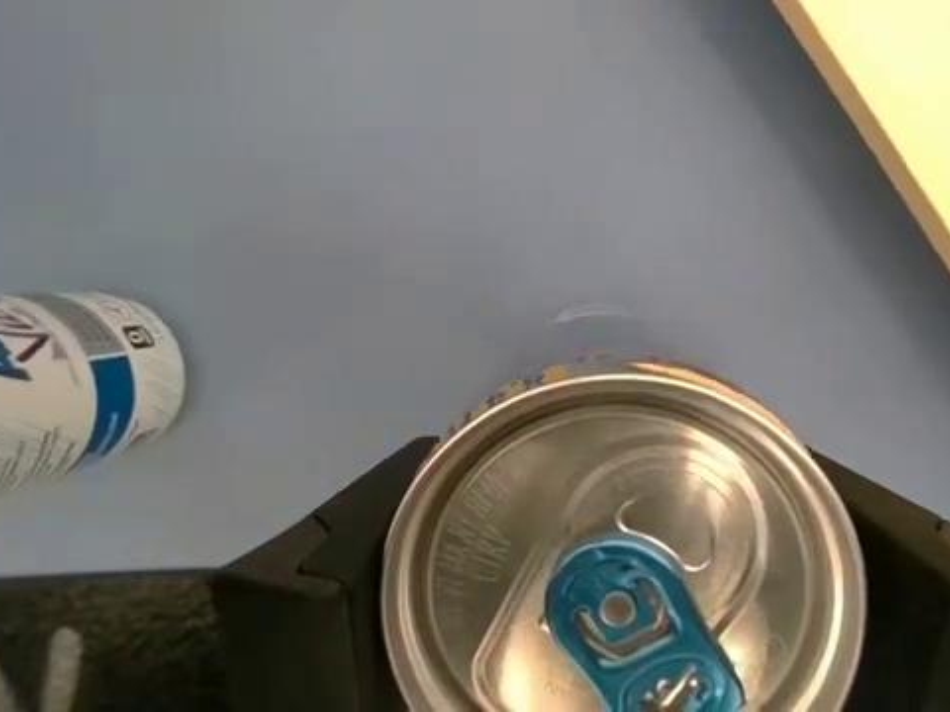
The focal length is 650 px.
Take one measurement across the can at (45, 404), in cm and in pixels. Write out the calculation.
Actual size ~ 5.4 cm
Endpoints: (41, 293), (48, 479)
Apparent size = sqrt((48 - 41)**2 + (479 - 293)**2) = 186 px
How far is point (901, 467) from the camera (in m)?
0.228
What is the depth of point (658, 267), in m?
0.220
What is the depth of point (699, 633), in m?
0.073
